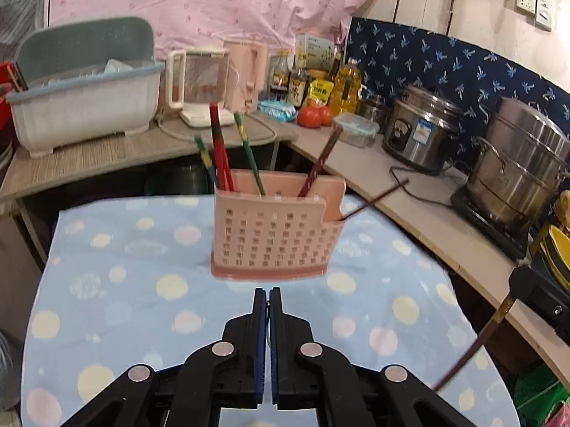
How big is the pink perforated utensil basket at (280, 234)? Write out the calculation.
True size ≈ 17.7 cm
Edges: (214, 223), (341, 230)
Apparent size = sqrt((341 - 214)^2 + (230 - 223)^2) = 127 px
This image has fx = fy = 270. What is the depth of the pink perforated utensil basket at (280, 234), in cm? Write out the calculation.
Distance from the camera = focal length * true size / apparent size = 270 * 17.7 / 127 = 37.6 cm
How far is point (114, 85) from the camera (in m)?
0.477
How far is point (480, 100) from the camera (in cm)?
70.0
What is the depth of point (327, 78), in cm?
105.0
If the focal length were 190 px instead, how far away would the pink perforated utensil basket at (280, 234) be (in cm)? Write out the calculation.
Distance from the camera = focal length * true size / apparent size = 190 * 17.7 / 127 = 26.5 cm
